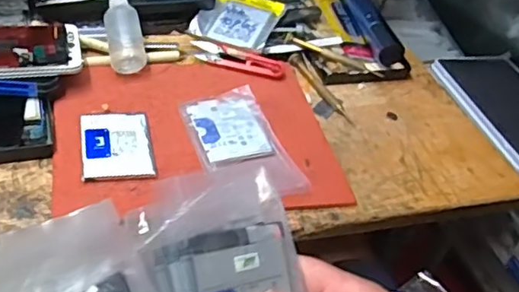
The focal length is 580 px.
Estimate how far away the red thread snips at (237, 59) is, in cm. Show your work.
Edges: (192, 47), (284, 70)
Real span ~ 10.4 cm
Apparent span = sqrt((284 - 192)**2 + (70 - 47)**2) = 95 px
Distance from the camera = focal length * real span / apparent span = 580 * 10.4 / 95 = 63.5 cm
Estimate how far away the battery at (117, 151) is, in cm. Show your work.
Edges: (80, 146), (151, 146)
Real span ~ 6.4 cm
Apparent span = 151 - 80 = 71 px
Distance from the camera = focal length * real span / apparent span = 580 * 6.4 / 71 = 52.3 cm
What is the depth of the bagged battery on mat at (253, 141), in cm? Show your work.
Edges: (220, 95), (285, 197)
Real span ~ 11.3 cm
Apparent span = sqrt((285 - 220)**2 + (197 - 95)**2) = 121 px
Distance from the camera = focal length * real span / apparent span = 580 * 11.3 / 121 = 54.2 cm
